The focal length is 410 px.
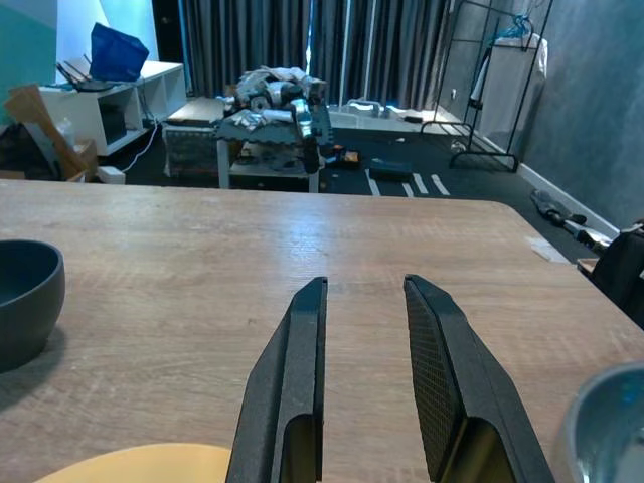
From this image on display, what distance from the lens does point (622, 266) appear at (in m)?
1.191

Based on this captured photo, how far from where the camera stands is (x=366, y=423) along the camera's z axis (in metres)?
0.246

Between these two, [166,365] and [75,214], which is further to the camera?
[75,214]

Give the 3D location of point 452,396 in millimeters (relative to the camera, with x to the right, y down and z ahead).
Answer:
(21, 27, 69)

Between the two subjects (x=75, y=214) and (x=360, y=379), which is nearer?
(x=360, y=379)

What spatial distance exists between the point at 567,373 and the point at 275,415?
12.07 inches

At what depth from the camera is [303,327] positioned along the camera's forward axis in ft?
0.259

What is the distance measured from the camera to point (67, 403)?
246mm

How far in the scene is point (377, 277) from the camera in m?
0.392

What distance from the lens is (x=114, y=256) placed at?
1.303ft

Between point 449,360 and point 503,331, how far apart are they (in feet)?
0.962

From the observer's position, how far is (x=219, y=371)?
0.905ft

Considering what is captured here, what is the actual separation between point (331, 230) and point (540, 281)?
0.223 m

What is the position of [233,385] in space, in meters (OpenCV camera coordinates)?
(-0.060, 0.098, 0.266)

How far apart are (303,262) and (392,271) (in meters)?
0.089

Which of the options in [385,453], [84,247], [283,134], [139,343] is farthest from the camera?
[283,134]

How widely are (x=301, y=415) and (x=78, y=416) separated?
0.783 ft

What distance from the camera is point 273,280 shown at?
0.378 m

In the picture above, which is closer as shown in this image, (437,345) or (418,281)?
(437,345)

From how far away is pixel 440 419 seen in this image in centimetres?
7.5

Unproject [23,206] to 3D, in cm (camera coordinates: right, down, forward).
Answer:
(-36.0, -3.3, 48.1)

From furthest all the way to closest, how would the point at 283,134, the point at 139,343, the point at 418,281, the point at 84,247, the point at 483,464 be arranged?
the point at 283,134
the point at 84,247
the point at 139,343
the point at 418,281
the point at 483,464

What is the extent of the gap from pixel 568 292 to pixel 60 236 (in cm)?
51.4
